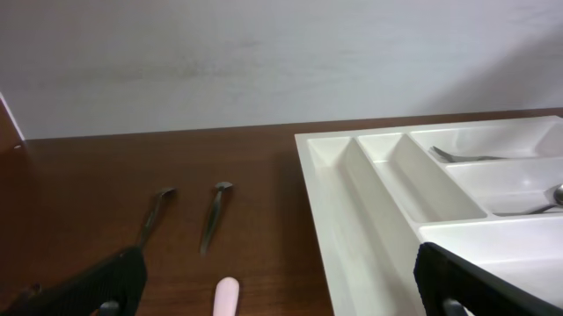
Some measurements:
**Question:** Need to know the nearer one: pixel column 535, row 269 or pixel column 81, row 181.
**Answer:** pixel column 535, row 269

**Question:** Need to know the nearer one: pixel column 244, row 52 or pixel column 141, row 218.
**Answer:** pixel column 141, row 218

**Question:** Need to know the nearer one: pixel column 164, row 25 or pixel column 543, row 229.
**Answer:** pixel column 543, row 229

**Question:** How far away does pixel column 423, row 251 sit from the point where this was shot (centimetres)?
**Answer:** 9.1

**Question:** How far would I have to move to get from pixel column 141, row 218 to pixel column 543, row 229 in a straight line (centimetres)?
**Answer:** 46.2

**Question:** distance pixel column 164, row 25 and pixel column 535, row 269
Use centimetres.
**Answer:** 64.1

